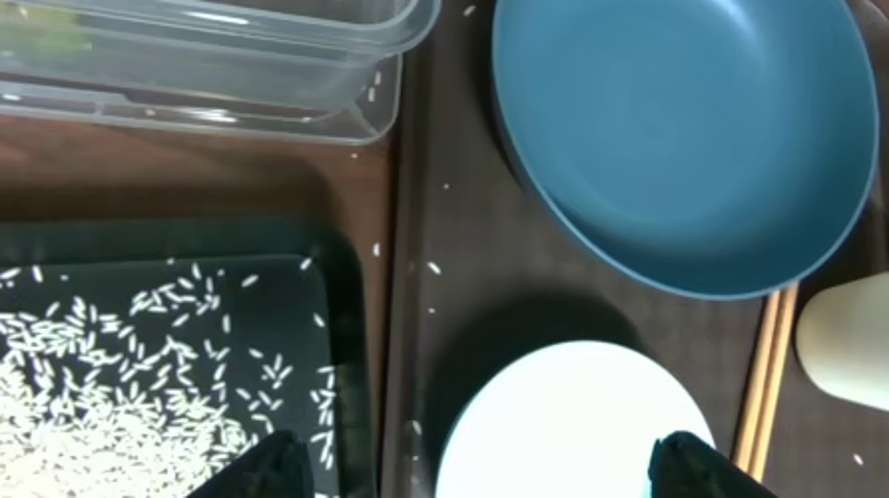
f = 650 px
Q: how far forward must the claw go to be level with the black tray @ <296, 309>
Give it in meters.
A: 0.159m ahead.
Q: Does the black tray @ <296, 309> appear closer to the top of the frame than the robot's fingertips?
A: Yes.
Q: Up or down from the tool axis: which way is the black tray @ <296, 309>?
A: You'd move down.
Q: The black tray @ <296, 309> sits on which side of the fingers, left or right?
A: Easy: left.
